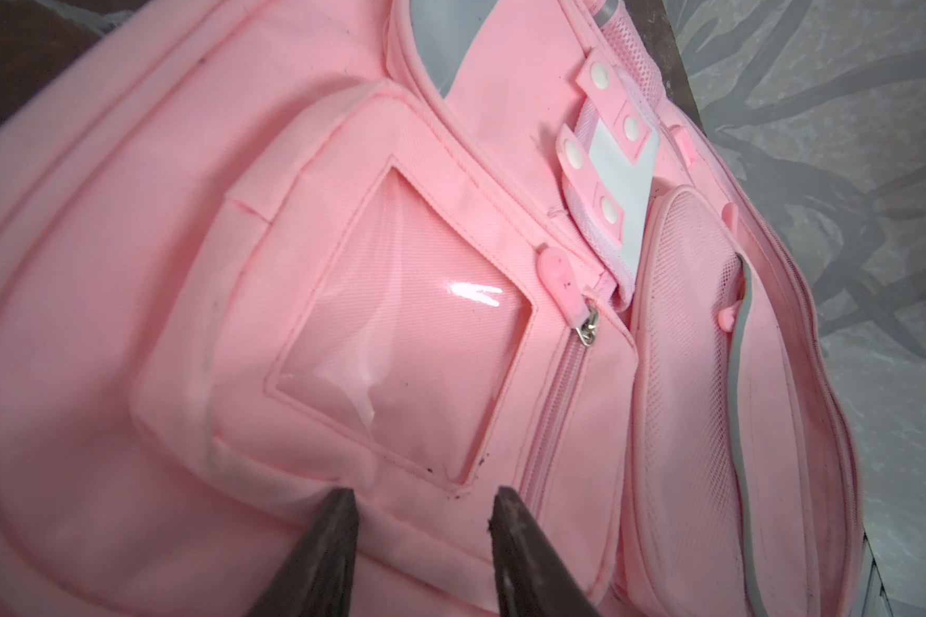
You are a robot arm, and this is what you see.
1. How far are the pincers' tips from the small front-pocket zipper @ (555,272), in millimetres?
I'd put it at 93 millimetres.
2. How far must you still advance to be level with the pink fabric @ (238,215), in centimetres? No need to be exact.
The pink fabric @ (238,215) is 2 centimetres ahead.
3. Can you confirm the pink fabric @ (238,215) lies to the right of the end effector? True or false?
false
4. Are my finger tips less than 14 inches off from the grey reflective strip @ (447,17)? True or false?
true
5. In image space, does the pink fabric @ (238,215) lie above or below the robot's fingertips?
In the frame, the pink fabric @ (238,215) is above the robot's fingertips.
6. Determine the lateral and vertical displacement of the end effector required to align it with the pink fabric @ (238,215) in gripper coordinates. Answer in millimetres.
Move 43 millimetres left and 69 millimetres up.
